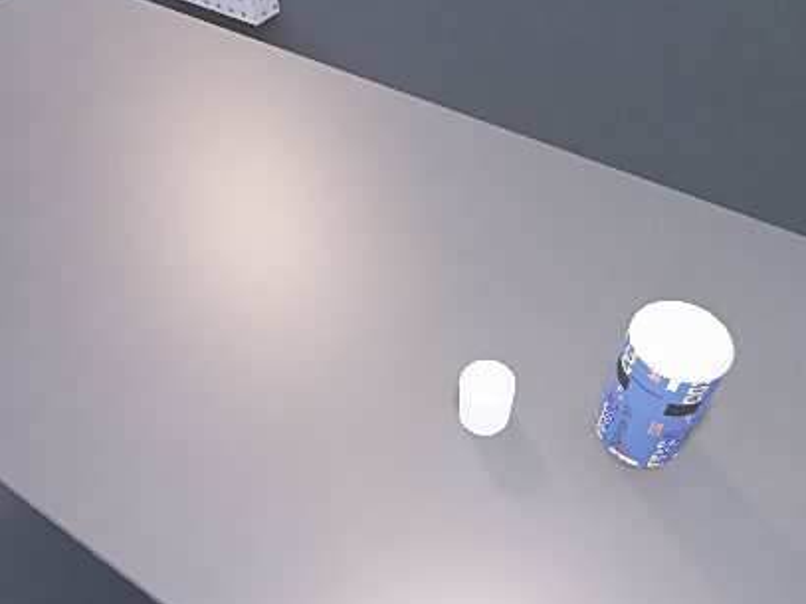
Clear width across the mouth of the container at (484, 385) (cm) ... 3.6
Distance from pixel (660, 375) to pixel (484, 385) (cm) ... 15.6
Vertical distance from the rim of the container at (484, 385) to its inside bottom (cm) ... 3.9
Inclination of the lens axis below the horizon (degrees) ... 50
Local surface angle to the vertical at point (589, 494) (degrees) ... 90
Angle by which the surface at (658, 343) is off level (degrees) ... 0
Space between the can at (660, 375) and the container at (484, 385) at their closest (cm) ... 6.7
